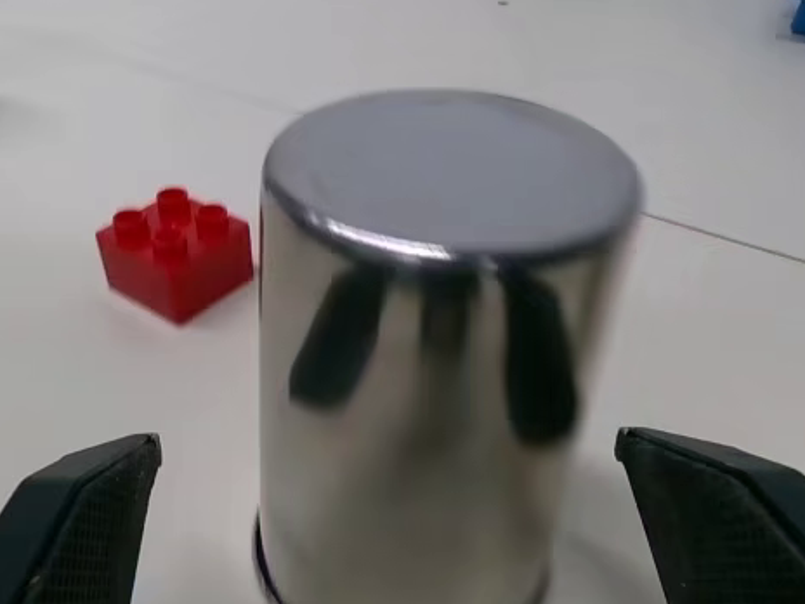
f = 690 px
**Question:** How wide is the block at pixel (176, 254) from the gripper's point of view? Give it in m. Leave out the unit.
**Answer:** 0.043

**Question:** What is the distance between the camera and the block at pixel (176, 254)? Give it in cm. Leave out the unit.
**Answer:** 19.3

